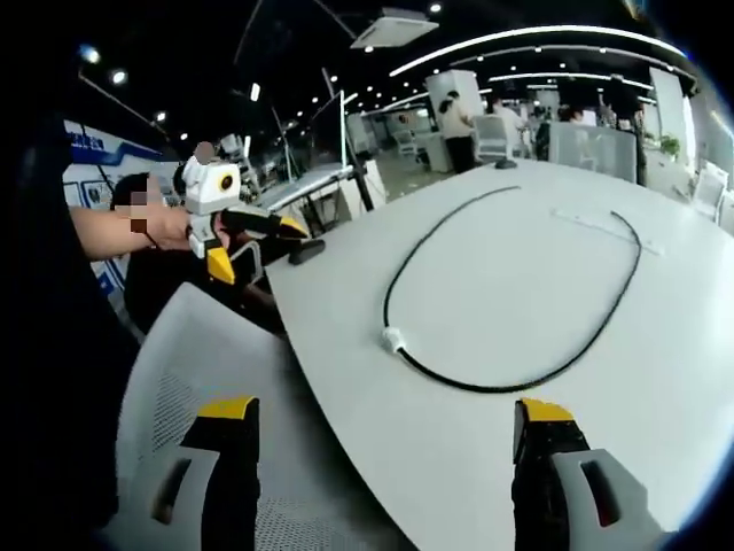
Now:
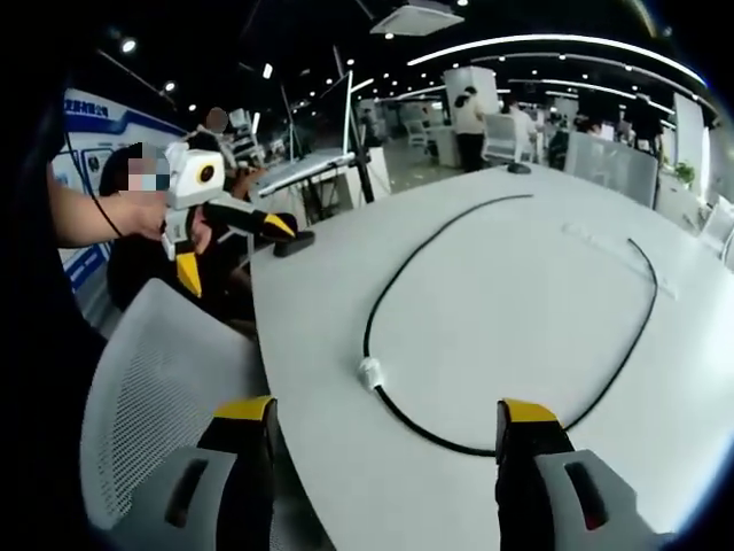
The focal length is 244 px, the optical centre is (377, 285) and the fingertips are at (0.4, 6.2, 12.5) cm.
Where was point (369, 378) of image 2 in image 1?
[392, 343]
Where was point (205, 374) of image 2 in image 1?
[239, 368]
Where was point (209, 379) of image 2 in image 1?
[242, 371]
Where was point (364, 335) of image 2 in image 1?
[383, 311]
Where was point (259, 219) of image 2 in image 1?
[275, 222]
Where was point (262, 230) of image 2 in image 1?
[278, 231]
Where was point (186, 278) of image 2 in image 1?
[219, 269]
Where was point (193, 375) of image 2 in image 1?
[227, 368]
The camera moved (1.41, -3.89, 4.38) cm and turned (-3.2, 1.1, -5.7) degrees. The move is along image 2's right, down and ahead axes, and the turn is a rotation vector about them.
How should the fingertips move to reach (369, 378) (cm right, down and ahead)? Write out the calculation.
Match in image 1: (392, 343)
Lens distortion: too large to triangulate
Depth by eye ≈ 22.6 cm
Right of the camera ≈ -0.8 cm
Down from the camera ≈ 9.1 cm
From the fingertips = (right, down, depth) - fingertips = (-0.8, 9.1, 22.6) - (0.4, 6.2, 12.5) = (-1.2, 2.9, 10.1) cm
Between the fingers? no
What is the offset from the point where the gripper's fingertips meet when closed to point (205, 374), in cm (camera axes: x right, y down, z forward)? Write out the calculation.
Match in image 1: (239, 368)
Lens distortion: too large to triangulate
Depth by eye ≈ 23.0 cm
Right of the camera ≈ -21.2 cm
Down from the camera ≈ 11.0 cm
From the fingertips = (right, down, depth) - fingertips = (-21.2, 11.0, 23.0) - (0.4, 6.2, 12.5) = (-21.6, 4.8, 10.5) cm
Between the fingers? no
